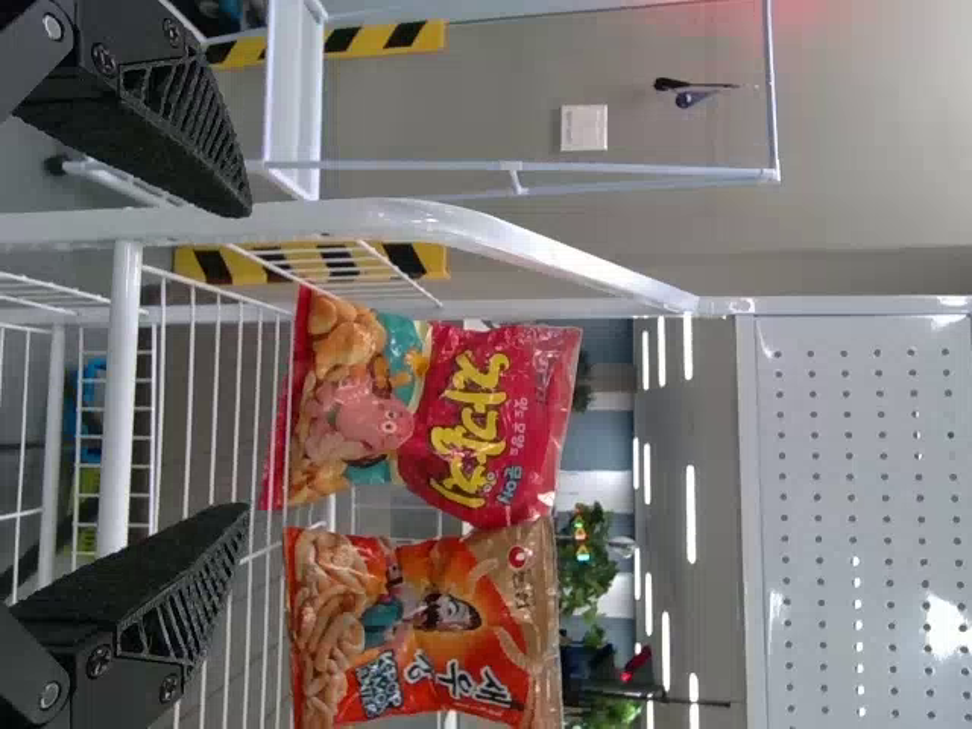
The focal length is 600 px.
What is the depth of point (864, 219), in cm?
141.7
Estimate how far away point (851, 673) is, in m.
0.448
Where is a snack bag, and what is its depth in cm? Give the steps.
Position in the image: (436, 623)
Edge pixels: (290, 633), (558, 623)
Apparent size = √((558 - 290)² + (633 - 623)²) = 268 px
Physical size ≈ 19.6 cm
Distance from the camera = focal length × physical size / apparent size = 600 × 19.6 / 268 = 43.9 cm
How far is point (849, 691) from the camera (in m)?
0.447
